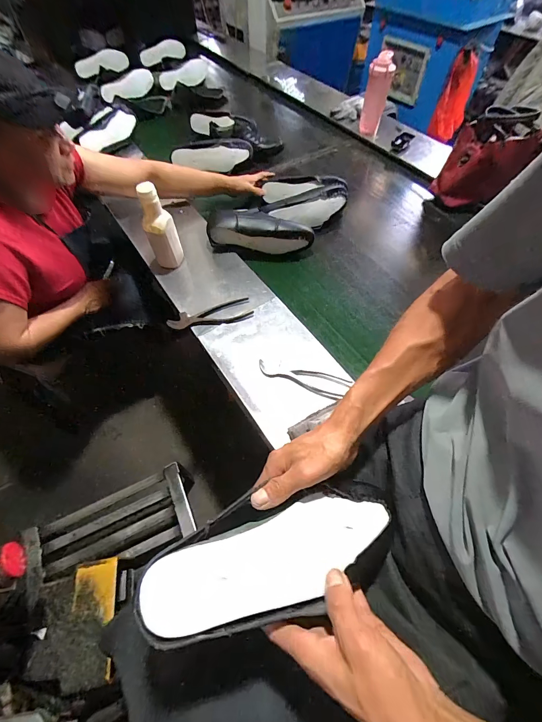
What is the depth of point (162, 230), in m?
0.741
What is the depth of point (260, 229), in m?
0.829
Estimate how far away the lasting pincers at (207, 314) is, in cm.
74.5
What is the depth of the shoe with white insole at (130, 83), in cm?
135.5
